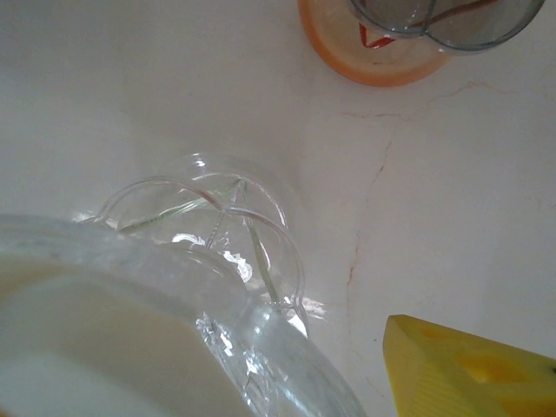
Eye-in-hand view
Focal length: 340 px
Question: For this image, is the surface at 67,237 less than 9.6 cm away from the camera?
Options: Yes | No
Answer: No

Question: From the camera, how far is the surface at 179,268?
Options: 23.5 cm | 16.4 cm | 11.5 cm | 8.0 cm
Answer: 23.5 cm

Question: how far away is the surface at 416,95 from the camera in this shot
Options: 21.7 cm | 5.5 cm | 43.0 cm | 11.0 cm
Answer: 21.7 cm

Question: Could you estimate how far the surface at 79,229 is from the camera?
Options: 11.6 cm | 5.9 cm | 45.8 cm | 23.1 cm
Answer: 23.1 cm

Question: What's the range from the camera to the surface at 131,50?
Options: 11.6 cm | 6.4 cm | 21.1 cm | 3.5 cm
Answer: 21.1 cm

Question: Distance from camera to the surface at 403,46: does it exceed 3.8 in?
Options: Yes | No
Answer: Yes

